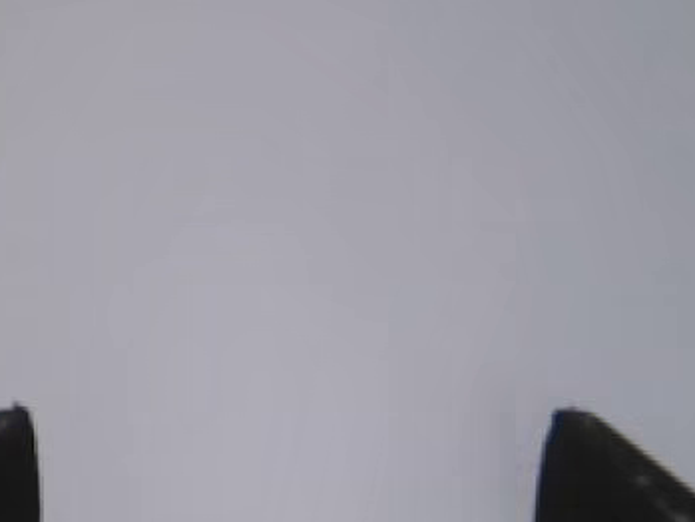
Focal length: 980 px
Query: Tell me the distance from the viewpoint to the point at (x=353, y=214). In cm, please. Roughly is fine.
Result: 39
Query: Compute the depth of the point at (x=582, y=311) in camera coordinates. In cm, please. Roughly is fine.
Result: 37
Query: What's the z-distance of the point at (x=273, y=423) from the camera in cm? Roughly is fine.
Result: 35
